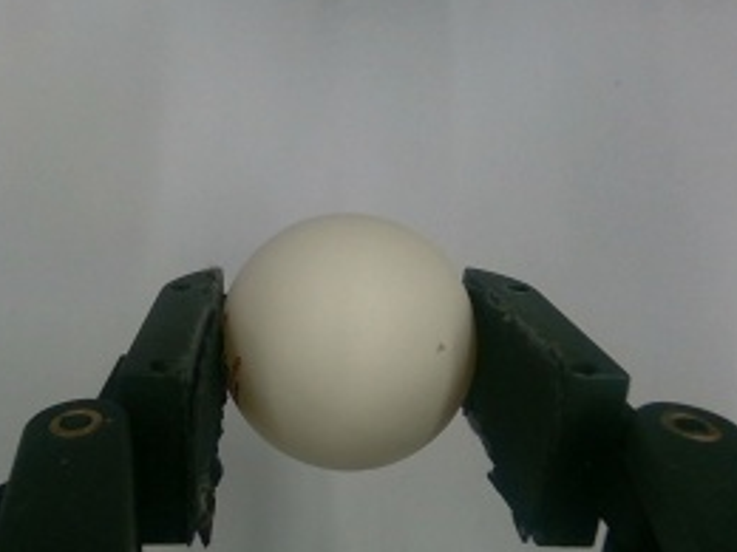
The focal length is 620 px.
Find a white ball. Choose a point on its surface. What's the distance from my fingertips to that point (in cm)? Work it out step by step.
Where the fingertips would meet: pixel (341, 321), depth ≈ 11.4 cm
White ball: pixel (350, 332), depth ≈ 7.5 cm
Forward = object depth - fingertip depth = 7.5 - 11.4 = -3.9 cm
Right of the fingertips ≈ -0.2 cm
Down from the fingertips ≈ -0.1 cm
Total distance = √(forward² + right² + down²) = √((-3.9)² + (-0.2)² + (-0.1)²) = 3.9 cm
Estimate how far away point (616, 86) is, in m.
0.185
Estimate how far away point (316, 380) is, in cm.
7.5
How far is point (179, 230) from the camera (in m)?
0.179
